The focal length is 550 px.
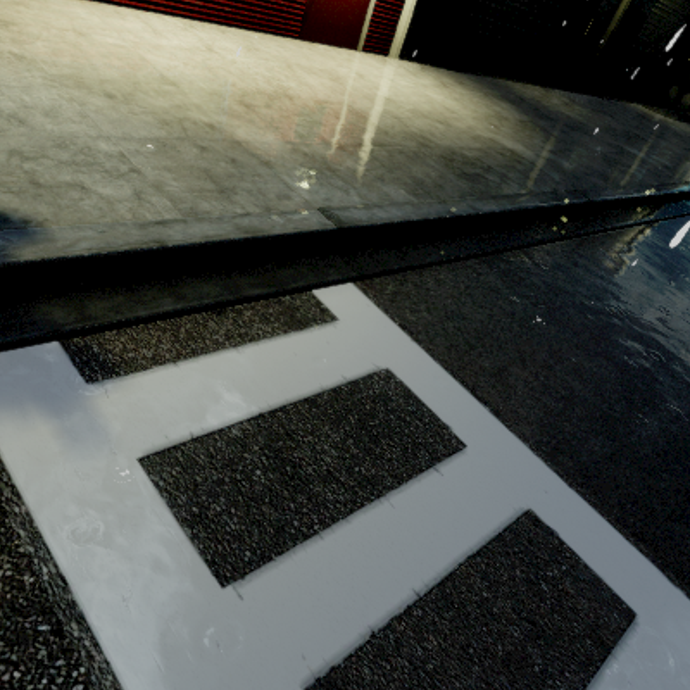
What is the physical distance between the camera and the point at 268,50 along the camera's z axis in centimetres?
865

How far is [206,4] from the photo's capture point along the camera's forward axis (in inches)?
343

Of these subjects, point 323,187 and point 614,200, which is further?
point 614,200

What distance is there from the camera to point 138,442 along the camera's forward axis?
2953 mm

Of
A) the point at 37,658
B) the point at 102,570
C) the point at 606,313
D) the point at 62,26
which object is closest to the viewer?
the point at 37,658

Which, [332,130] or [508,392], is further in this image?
[332,130]

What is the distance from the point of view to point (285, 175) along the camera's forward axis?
546 cm

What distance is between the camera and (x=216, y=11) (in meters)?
8.86

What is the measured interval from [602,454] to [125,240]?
3727mm

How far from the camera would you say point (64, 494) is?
2616 millimetres

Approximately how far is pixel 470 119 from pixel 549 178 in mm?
1964

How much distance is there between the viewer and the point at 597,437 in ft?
13.7

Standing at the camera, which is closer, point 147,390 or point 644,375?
point 147,390

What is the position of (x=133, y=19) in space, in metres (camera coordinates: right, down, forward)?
(-2.66, -4.12, 7.66)

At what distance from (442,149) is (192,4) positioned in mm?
4255

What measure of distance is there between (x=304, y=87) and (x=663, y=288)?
5.52 m

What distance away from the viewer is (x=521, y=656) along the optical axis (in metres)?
2.58

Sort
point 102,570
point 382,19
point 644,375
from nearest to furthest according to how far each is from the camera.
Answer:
point 102,570 → point 644,375 → point 382,19

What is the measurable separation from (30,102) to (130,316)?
8.55 ft

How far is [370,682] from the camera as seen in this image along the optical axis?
7.56 ft

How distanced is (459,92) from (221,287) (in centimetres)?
869

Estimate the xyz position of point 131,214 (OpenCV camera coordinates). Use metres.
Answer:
(-1.49, -0.90, 4.12)

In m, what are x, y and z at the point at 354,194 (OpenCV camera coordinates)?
(0.12, -1.47, 5.63)
